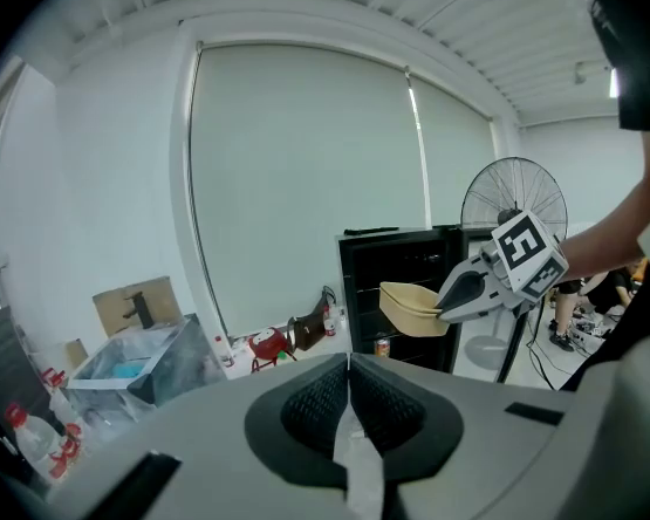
Quick one: the surface at column 209, row 178 nearer the lens than the fridge at column 396, row 274? (yes/no)
=> no
Quick one: the surface at column 344, row 127 nearer the lens than the surface at column 341, row 266? (yes/no)
=> no
Quick one: the surface at column 447, row 269 nearer the lens than the surface at column 306, row 241? (yes/no)
=> yes
How far away does the surface at column 258, row 293 sit from the point where this was shot? Use cm. Just the number.
=> 111.8
Straight-line distance, the fridge at column 396, row 274 to the surface at column 447, row 269? Use cm. Just the number.
=> 18.1
please estimate depth for the surface at column 205, row 186
Use cm. Just the number.
=> 93.8
